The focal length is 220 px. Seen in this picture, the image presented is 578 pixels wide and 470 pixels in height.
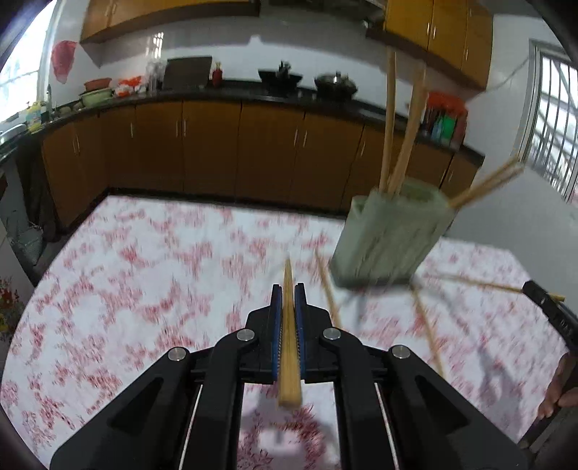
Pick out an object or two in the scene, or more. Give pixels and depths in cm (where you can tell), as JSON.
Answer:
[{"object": "holder", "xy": [391, 240], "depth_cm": 23.6}, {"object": "floral cloth", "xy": [144, 289], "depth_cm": 22.2}, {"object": "chopstick", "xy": [289, 325]}]

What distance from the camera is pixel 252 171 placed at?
54.22 inches

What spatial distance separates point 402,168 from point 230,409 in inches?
7.73

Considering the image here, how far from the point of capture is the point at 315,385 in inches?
7.03

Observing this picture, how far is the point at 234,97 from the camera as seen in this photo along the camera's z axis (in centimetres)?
107.9

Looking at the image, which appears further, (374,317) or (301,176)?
(301,176)

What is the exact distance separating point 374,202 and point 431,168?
1.57 m

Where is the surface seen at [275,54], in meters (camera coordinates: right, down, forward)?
(-0.098, -1.405, 1.317)

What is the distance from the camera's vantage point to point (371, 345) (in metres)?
0.22

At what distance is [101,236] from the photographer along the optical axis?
0.26 m

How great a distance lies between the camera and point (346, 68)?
4.552 ft

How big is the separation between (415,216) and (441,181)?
1647mm

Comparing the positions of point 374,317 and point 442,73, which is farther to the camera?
point 442,73

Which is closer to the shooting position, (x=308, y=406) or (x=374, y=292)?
(x=308, y=406)

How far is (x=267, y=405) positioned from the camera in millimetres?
156

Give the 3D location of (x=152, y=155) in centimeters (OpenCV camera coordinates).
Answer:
(-91.7, -53.9, 124.0)

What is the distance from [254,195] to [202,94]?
2.486 ft

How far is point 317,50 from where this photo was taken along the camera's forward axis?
1.30 m
